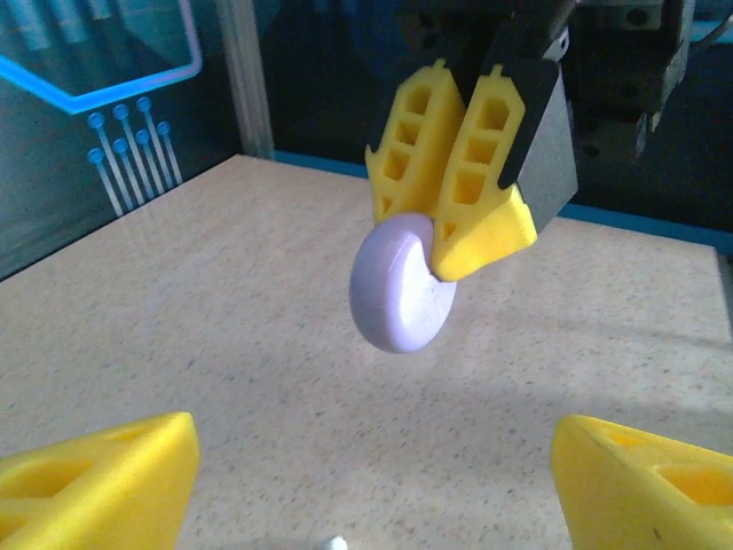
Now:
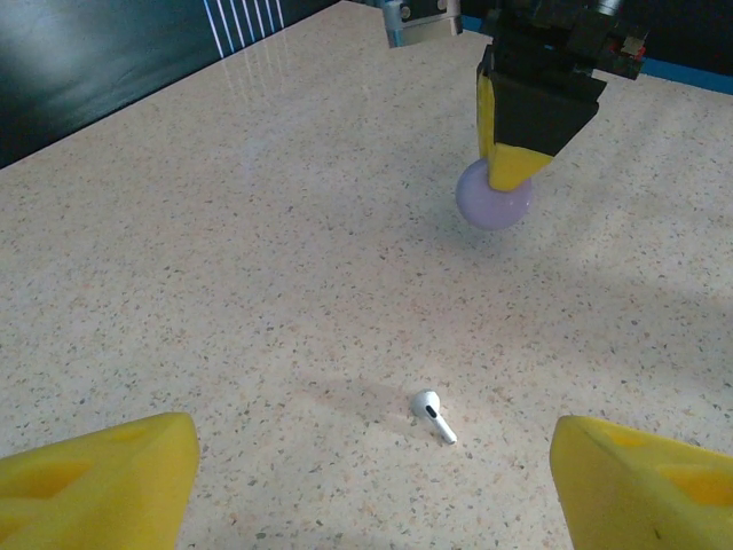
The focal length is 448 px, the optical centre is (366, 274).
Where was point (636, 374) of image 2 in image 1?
[519, 481]
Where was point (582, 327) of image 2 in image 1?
[469, 443]
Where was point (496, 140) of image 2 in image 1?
moved
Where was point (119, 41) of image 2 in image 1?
[10, 214]
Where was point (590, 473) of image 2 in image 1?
on the gripper
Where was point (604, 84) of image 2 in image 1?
moved
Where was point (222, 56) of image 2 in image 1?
[119, 215]
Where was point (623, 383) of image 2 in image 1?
[510, 492]
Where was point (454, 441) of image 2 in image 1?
out of view
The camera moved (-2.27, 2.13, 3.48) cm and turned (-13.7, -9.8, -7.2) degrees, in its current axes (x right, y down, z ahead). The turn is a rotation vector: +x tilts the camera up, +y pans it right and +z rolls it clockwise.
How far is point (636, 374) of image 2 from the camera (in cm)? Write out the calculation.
Match in image 1: (519, 481)
Lens distortion: small
Without the rotation = (519, 481) rotated by (13.7, 9.8, 7.2) degrees = (572, 393)
Disparity in x = 572 - 636 = -64 px
Pixels from centre = 572 - 366 = 206 px
Depth = (focal length * move right - pixels from centre * move ahead) / disparity = (448 * (-2.27) - 206 * 3.48) / (-64) = (-1016.96 - 716.88) / (-64) = -1733.84 / (-64) = 27.1 cm
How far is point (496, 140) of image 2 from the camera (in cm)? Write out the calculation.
Match in image 1: it moved, so can't triangulate
Depth by eye ≈ 25.4 cm
